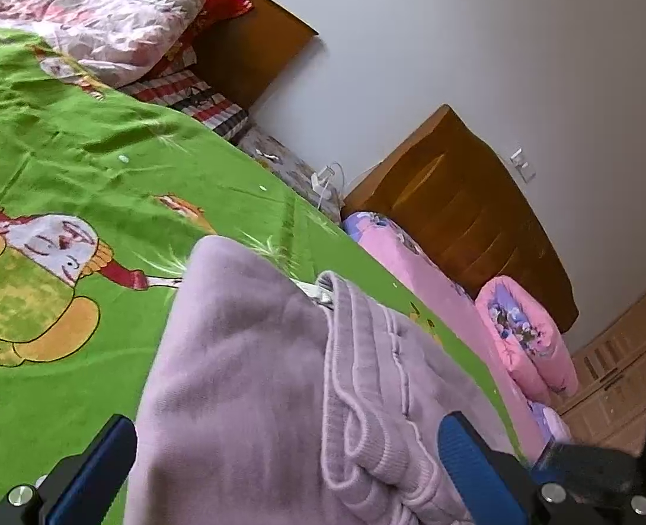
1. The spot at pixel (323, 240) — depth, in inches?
18.6 inches
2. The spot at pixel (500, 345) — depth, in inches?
61.1 inches
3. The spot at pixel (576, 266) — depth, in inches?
82.7 inches
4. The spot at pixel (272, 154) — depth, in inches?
56.1 inches
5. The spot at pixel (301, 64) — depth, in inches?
57.6 inches
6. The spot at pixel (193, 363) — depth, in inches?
5.8 inches
